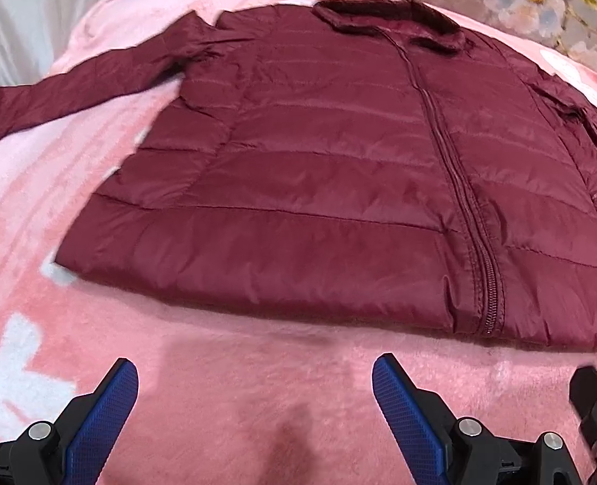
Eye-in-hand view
Of the two, the spot at pixel (23,366) and the spot at pixel (365,122), which is closest to the camera?
a) the spot at pixel (365,122)
b) the spot at pixel (23,366)
b
What distance is the spot at pixel (349,221) from the camera at?
a) 11.5 inches
b) 19.0 inches
c) 6.9 inches
d) 4.2 inches
c
The spot at pixel (110,129) farther than the spot at pixel (184,228) by?
a) 4.7 inches
b) 3.1 inches
a
I'd like the distance from the camera to the spot at pixel (217,338).
a) 3.3 inches
b) 25.1 inches
c) 12.8 inches
d) 6.5 inches
d
Straight-line distance, the spot at pixel (365,122) to the spot at pixel (110,129)?
a) 5.0 inches
b) 9.9 inches
c) 2.5 inches
d) 1.2 inches
b
Next, the distance between the spot at pixel (184,228) and the spot at pixel (349,221).
a) 3.6 inches
b) 7.1 inches
c) 1.8 inches
d) 14.4 inches
a
distance from camera to the spot at pixel (339,275)?
a) 6.0 inches
b) 11.8 inches
a
